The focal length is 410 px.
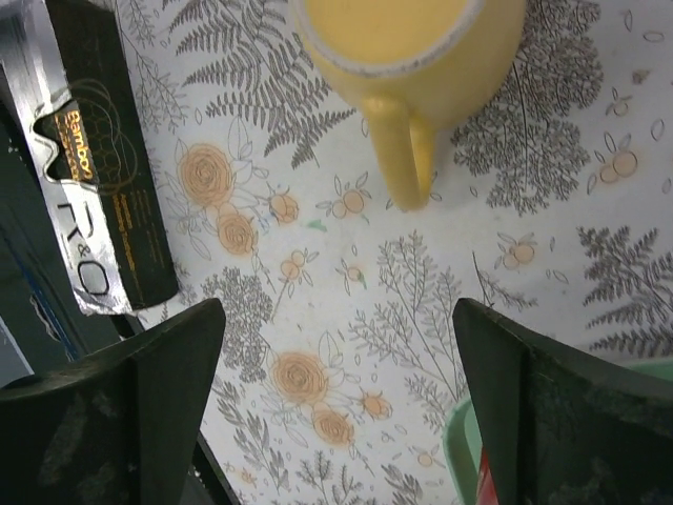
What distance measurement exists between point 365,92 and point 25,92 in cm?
22.6

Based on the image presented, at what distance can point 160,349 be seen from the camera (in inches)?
3.89

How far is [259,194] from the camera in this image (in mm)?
252

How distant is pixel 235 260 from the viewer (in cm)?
27.1

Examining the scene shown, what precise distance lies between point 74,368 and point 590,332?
0.226m

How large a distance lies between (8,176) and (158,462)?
0.324 metres

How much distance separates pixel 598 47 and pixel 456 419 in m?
0.200

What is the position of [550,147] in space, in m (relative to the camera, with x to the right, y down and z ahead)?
(0.101, -0.052, 0.196)

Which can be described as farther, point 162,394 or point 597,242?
point 597,242

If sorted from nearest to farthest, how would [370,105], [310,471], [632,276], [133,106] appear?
[370,105] < [632,276] < [133,106] < [310,471]

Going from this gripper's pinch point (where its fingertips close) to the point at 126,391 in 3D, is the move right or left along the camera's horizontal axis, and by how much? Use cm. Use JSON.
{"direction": "left", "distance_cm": 4.2}

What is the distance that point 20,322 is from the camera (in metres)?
0.355

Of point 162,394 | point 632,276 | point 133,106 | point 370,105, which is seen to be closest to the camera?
point 162,394

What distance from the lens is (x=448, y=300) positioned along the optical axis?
23.3 centimetres

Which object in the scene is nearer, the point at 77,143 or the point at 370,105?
the point at 370,105

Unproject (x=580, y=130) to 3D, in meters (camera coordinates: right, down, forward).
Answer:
(0.112, -0.059, 0.190)

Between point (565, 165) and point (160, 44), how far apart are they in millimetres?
238

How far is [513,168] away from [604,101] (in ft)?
0.154

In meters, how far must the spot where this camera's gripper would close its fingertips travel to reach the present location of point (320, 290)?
0.109

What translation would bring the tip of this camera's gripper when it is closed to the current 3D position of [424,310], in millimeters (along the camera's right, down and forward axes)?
(50, 12, 90)

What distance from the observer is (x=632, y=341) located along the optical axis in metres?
0.208

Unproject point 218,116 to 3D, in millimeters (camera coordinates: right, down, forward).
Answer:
(-74, -85, 247)

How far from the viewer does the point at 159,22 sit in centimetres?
24.2

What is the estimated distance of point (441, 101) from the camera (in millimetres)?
137

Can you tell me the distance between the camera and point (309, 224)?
0.811ft

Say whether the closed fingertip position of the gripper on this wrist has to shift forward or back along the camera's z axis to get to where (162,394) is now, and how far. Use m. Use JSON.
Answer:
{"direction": "back", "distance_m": 0.050}
